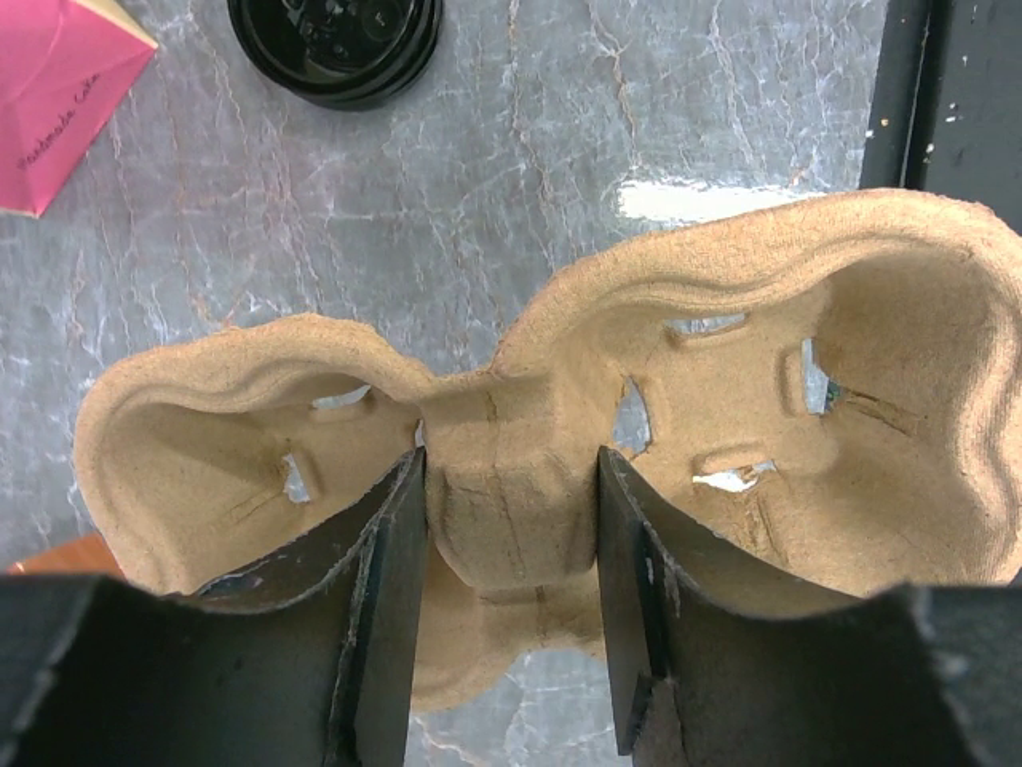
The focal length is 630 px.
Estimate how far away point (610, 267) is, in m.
0.111
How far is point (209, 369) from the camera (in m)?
0.128
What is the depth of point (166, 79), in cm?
31.0
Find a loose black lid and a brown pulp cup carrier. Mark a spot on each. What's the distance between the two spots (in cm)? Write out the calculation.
Loose black lid: pixel (337, 39), depth ~ 27.6 cm
Brown pulp cup carrier: pixel (527, 401), depth ~ 12.7 cm
Offset in the image plane ~ 17.8 cm
Depth offset = 27.6 - 12.7 = 14.9 cm
Total distance = sqrt(offset in the image plane**2 + depth offset**2) = sqrt(17.8**2 + 14.9**2) = 23.2 cm
